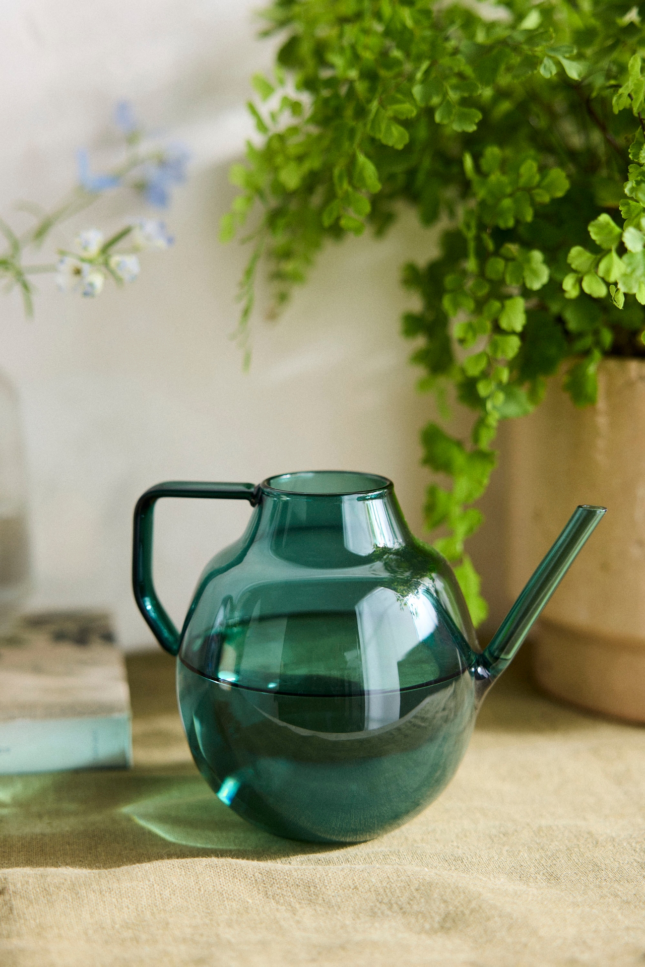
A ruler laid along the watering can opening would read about 5.7cm.
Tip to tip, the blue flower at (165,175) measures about 3.6cm.
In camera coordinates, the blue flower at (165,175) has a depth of 71.4cm.
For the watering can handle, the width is 5.3cm.
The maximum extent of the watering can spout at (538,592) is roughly 8.5cm.
